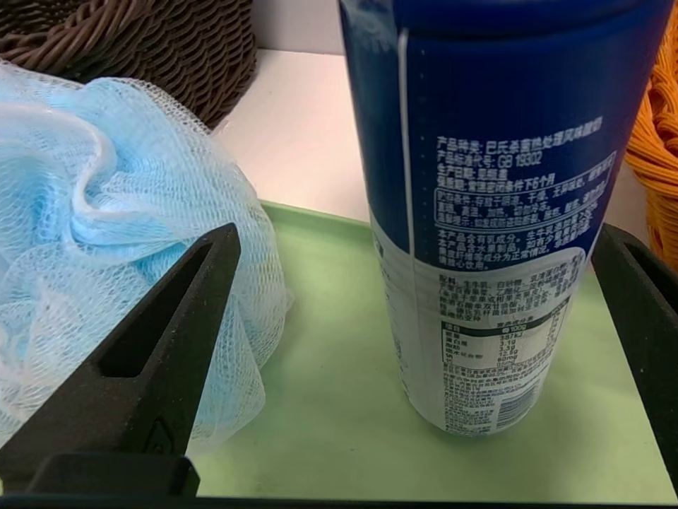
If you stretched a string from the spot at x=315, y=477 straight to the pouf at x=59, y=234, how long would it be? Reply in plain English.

The real-world distance between the spot at x=315, y=477 and the pouf at x=59, y=234 is approximately 113 mm.

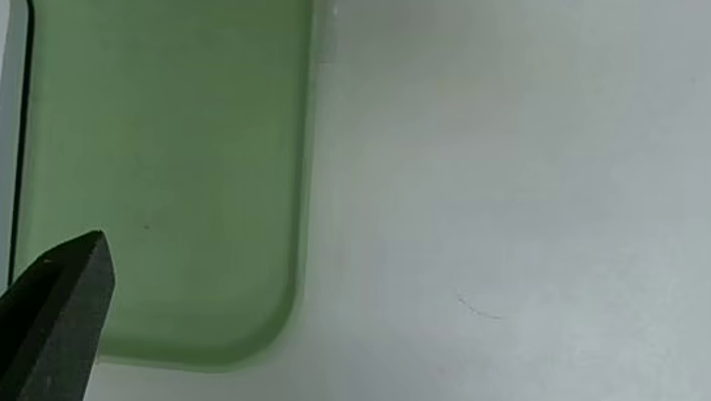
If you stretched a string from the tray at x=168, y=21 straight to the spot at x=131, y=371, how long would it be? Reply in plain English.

The real-world distance between the tray at x=168, y=21 and the spot at x=131, y=371 is approximately 126 mm.

